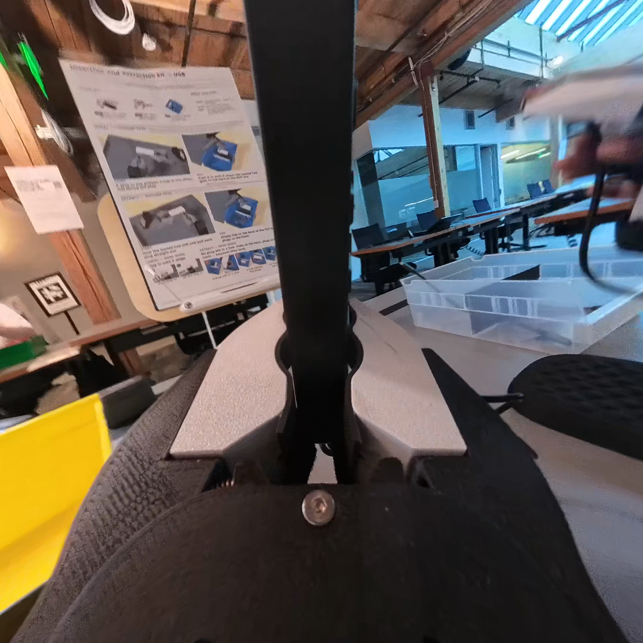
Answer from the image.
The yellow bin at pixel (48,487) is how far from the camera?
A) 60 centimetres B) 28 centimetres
B

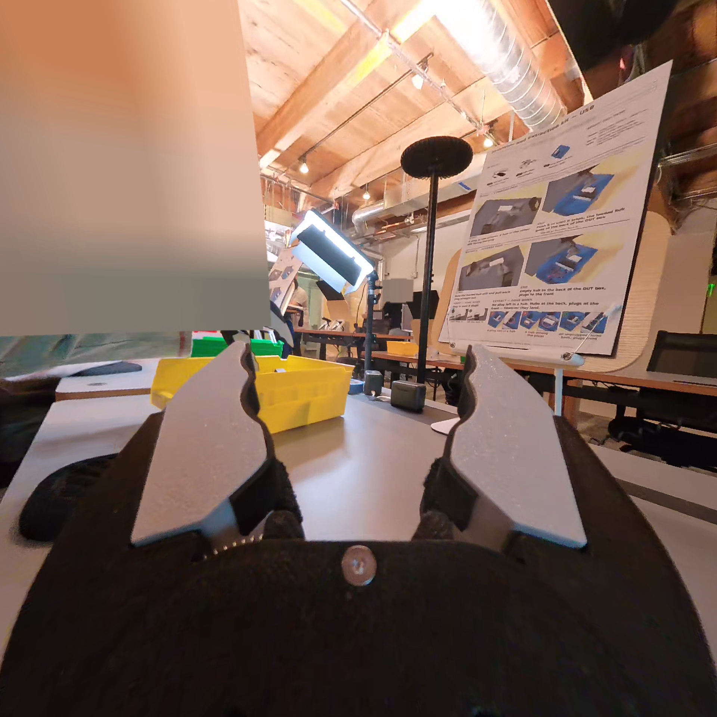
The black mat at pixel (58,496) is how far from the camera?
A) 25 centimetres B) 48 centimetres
A

